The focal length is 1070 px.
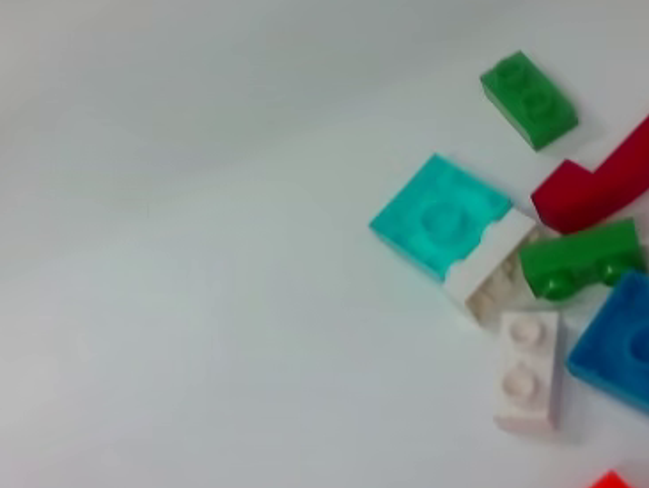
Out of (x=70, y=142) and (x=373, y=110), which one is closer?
(x=373, y=110)

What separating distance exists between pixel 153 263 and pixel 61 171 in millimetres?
74

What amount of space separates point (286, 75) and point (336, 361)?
0.411ft

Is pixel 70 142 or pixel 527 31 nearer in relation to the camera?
pixel 527 31

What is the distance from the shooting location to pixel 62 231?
1.351 feet

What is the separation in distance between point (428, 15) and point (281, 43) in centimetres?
6.0

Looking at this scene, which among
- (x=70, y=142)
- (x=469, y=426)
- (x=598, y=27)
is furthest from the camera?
(x=70, y=142)

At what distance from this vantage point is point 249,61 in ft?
1.371

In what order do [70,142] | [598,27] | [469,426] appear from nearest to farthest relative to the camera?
[469,426] → [598,27] → [70,142]

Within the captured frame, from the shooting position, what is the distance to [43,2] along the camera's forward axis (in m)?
0.495

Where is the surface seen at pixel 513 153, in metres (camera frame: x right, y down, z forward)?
(0.060, -0.029, 0.345)

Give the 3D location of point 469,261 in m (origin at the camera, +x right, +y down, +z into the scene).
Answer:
(0.042, 0.005, 0.314)

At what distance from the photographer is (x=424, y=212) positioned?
332mm

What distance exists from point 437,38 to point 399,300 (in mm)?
105

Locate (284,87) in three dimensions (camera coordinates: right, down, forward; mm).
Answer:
(-15, -59, 402)

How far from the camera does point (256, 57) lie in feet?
1.368

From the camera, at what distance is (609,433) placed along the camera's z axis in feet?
0.941

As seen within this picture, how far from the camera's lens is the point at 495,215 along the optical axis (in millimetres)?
322

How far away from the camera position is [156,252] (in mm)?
386

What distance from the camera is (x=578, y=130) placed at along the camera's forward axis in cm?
34.0

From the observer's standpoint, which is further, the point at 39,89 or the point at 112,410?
the point at 39,89

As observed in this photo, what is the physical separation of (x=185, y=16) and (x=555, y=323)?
0.225m

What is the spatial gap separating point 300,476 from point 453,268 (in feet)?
0.248
